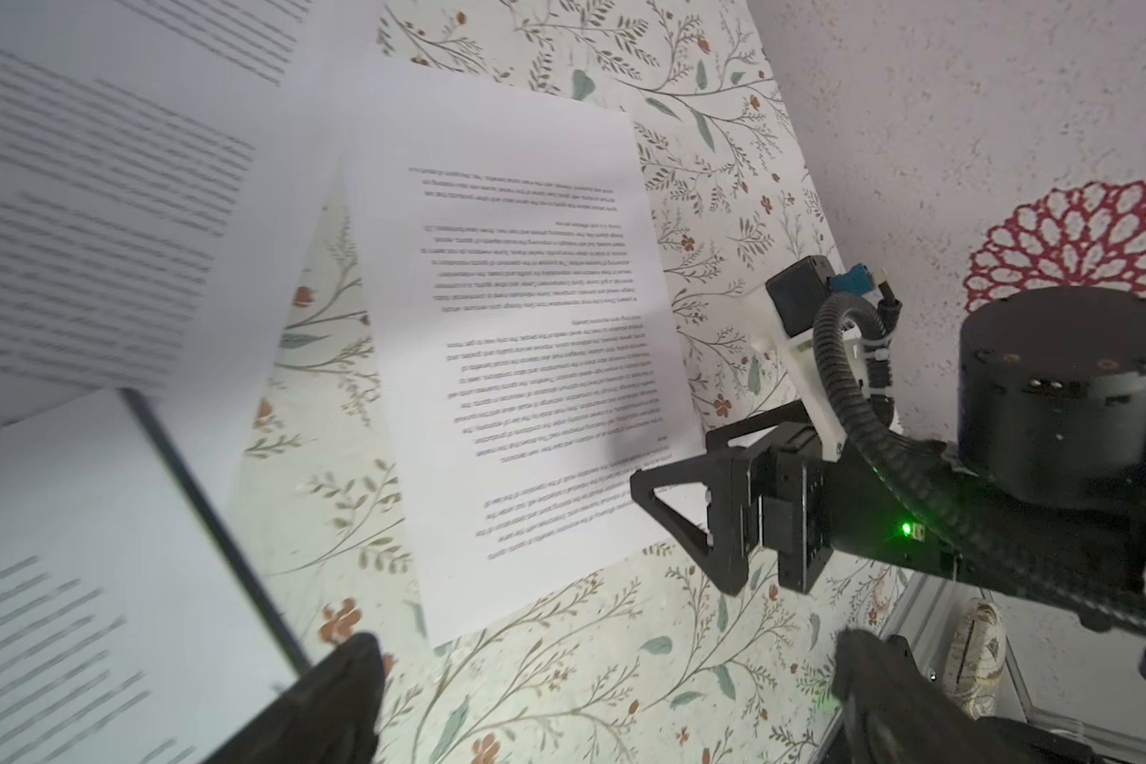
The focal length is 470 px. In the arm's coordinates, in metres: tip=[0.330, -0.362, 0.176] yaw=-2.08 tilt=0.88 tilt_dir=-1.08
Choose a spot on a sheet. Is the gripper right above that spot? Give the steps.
Sheet: pixel (527, 351)
Spot straight below the gripper: (417, 575)
Gap right in the image ~ 0.052 m
Gap up in the image ~ 0.116 m
Image right, in the arm's axes = (cos(yaw), sin(yaw)) = (cos(-2.08), sin(-2.08)) = (-0.487, -0.873)
Image up, in the arm's axes = (-sin(yaw), cos(yaw)) = (0.873, -0.487)
Move = gap right * image right + gap up * image up = 0.052 * (-0.487, -0.873) + 0.116 * (0.873, -0.487) = (0.076, -0.102) m
Target = tip + move = (0.330, -0.362) + (0.076, -0.102) = (0.406, -0.464) m
Distance to move = sqrt(0.076**2 + (-0.102)**2) = 0.127 m
Lined up (within 0.02 m)? 0.127 >= 0.02, so no
